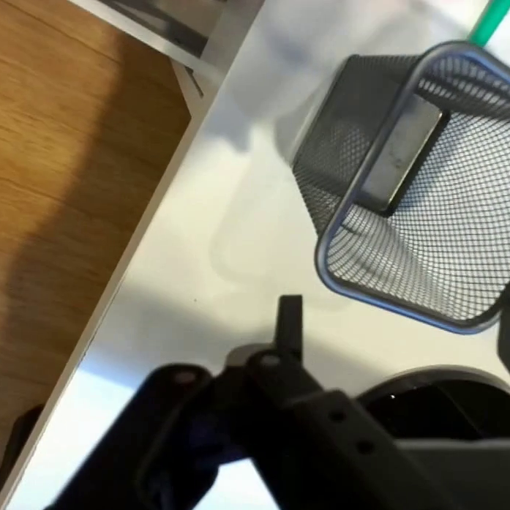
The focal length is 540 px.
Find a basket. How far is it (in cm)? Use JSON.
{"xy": [448, 162], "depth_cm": 30.0}
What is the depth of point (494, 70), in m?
0.181
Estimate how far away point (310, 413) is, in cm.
9.6
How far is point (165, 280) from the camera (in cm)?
31.2
